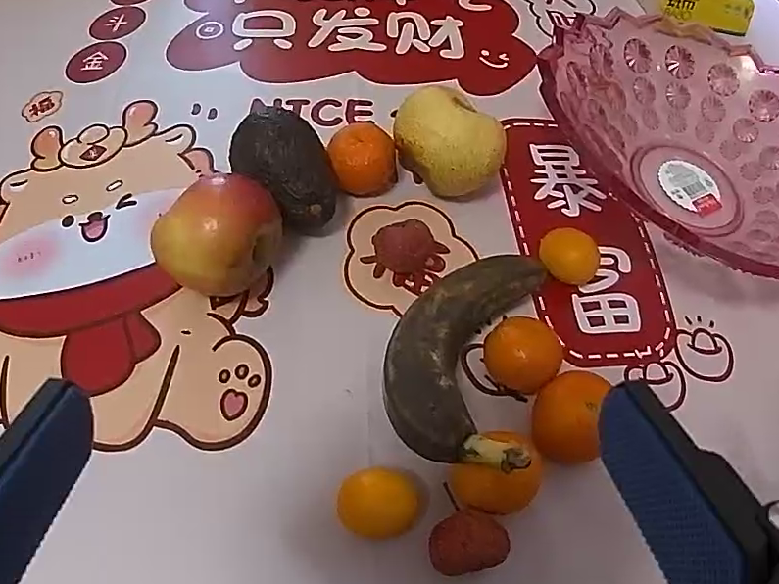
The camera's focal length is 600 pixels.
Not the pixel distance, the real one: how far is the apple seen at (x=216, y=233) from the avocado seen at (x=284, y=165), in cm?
Roughly 6.6 centimetres.
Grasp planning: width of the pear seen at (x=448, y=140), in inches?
Roughly 2.9 inches.
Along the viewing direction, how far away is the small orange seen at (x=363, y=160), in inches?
Roughly 14.3 inches.
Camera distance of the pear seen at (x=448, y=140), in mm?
Roughly 344 millimetres.
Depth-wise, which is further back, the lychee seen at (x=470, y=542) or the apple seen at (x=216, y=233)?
The apple.
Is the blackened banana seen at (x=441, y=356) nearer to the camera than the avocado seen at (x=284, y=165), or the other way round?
The blackened banana.
